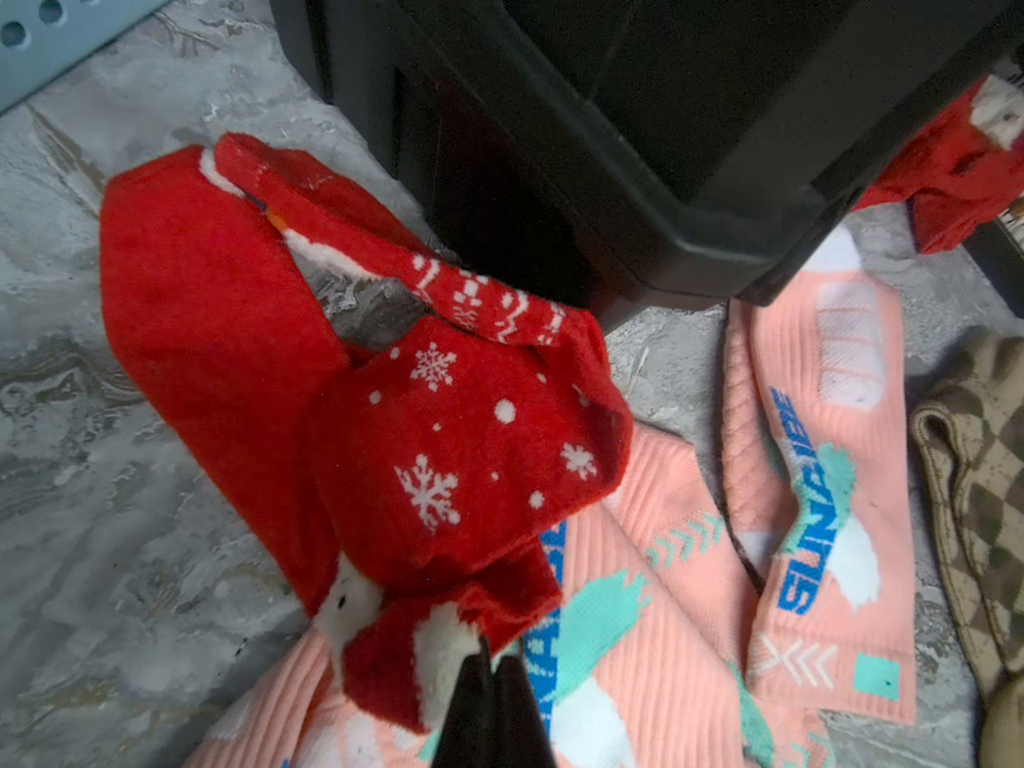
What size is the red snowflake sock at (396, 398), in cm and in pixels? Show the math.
Real span ≈ 15.4 cm
Opposite edges: (220, 141), (544, 613)
Span in pixels = √((544 - 220)² + (613 - 141)²) = 573 px
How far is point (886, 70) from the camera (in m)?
0.075
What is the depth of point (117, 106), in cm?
19.3
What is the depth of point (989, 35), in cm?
7.8
